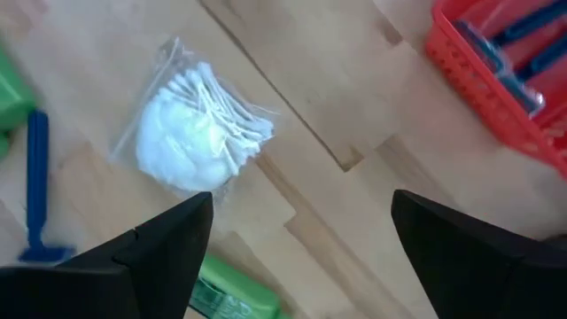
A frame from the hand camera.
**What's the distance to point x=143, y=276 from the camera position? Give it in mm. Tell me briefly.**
Point x=143, y=276 sits 64mm from the camera.

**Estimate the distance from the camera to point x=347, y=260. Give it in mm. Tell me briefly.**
Point x=347, y=260 sits 202mm from the camera.

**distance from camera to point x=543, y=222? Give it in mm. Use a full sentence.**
Seen from the camera, point x=543, y=222 lies at a depth of 186mm.

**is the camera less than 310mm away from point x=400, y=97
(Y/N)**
Y

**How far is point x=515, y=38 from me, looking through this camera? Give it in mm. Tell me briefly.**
Measured from the camera, point x=515, y=38 is 173mm away.

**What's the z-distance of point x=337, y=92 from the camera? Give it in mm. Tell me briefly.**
Judging by eye, point x=337, y=92 is 196mm from the camera.

